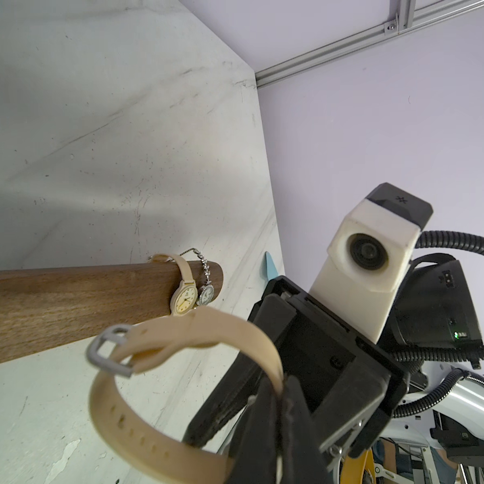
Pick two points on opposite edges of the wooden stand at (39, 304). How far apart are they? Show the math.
Actual size ≈ 5.0 cm
Endpoints: (32, 269), (48, 348)
Apparent size = √((48 − 32)² + (348 − 269)²) = 81 px
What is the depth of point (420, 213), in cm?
13.1
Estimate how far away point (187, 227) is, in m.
0.434
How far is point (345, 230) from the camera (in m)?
0.130
